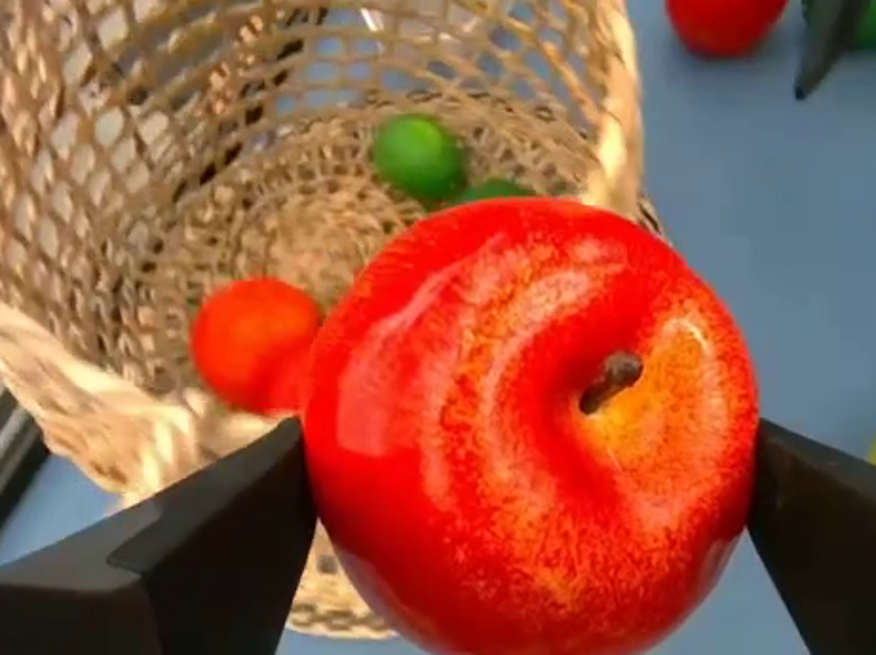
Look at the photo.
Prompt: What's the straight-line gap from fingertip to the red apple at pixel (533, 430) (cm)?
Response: 2.7 cm

